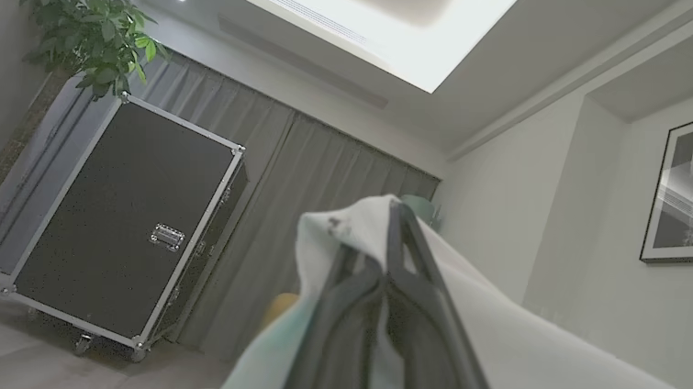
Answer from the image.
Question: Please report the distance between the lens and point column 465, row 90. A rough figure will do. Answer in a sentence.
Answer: The camera depth at point column 465, row 90 is 2.9 meters.

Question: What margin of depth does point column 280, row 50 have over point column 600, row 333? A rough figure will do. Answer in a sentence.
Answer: Subtracting the depth of point column 600, row 333 from that of point column 280, row 50 gives 1.8 meters.

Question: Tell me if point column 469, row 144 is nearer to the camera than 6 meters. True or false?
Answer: true

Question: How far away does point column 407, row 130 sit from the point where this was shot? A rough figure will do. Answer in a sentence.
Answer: Seen from the camera, point column 407, row 130 lies at a depth of 3.8 meters.

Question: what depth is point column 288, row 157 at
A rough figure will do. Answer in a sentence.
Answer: Along the camera's viewing axis, point column 288, row 157 is 3.7 meters out.

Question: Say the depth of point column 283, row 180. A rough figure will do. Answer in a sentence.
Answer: Along the camera's viewing axis, point column 283, row 180 is 3.7 meters out.

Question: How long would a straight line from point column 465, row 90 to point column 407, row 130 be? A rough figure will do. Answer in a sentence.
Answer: From point column 465, row 90 to point column 407, row 130 it is 0.9 meters.

